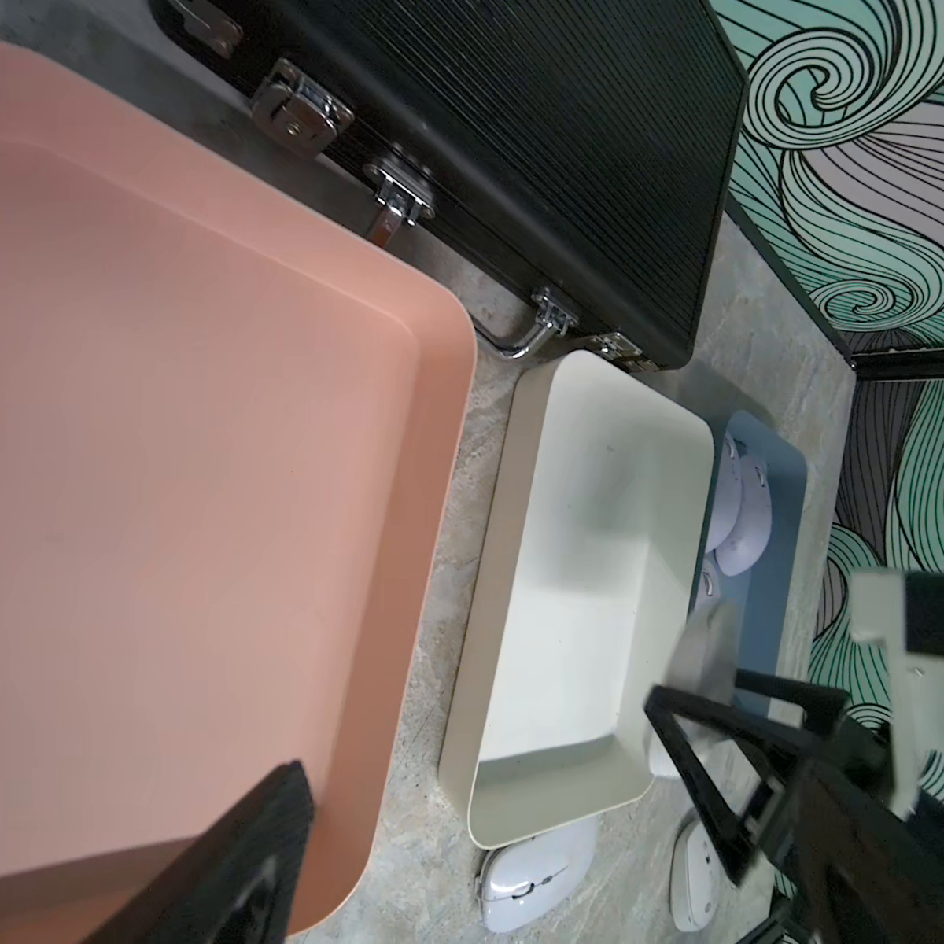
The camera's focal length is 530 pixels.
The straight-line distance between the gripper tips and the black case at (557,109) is 26.8 centimetres.
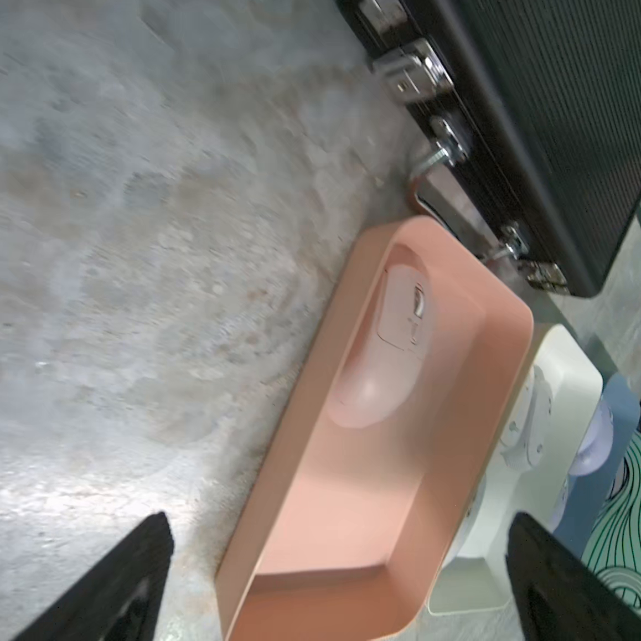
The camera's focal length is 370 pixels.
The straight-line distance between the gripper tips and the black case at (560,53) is 26.3 centimetres.
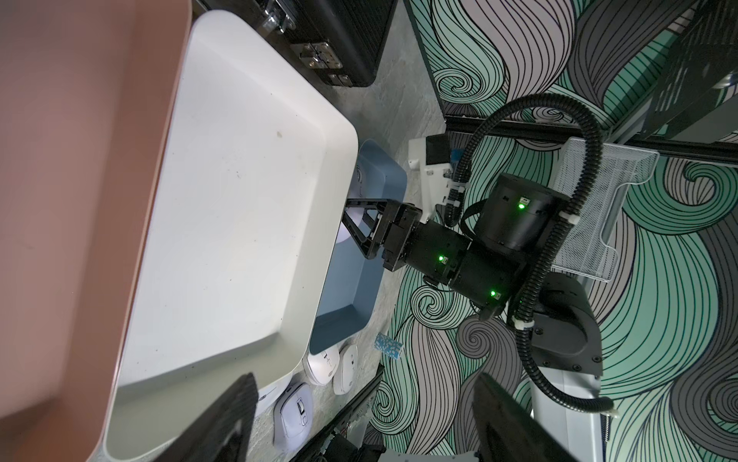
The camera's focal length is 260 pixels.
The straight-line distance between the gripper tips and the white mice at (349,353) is 44.4 centimetres.
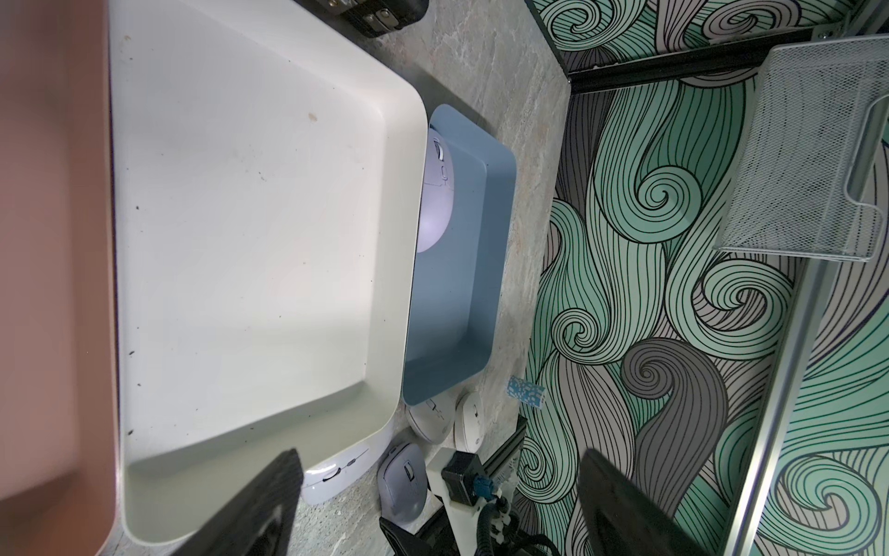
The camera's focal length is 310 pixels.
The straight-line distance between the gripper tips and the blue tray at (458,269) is 32.2 centimetres.
